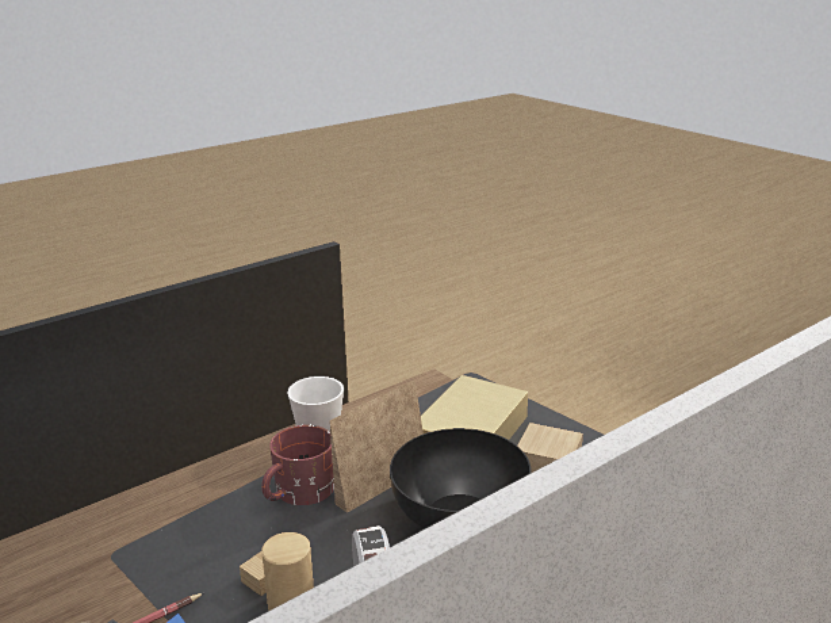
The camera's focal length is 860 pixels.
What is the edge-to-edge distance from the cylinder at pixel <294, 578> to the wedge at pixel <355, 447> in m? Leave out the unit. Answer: 0.142
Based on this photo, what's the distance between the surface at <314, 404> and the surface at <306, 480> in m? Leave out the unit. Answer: 0.123
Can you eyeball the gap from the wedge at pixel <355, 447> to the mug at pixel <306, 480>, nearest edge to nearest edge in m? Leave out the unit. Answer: 0.016
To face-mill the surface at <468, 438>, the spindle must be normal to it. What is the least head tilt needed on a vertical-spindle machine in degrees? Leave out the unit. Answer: 84
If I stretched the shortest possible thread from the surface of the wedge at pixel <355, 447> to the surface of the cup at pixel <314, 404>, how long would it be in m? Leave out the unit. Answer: 0.095
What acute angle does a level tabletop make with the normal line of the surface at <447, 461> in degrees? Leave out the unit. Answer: 33
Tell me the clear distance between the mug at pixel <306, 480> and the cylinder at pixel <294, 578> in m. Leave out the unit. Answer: 0.138
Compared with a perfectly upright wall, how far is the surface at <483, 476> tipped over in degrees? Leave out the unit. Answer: 45
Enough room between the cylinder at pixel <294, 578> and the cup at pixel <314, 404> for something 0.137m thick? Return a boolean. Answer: true
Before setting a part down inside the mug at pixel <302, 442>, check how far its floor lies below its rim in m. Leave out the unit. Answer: 0.071
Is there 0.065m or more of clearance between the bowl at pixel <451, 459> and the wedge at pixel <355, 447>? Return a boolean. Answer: false
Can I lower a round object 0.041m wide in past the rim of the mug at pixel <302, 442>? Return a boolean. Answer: true
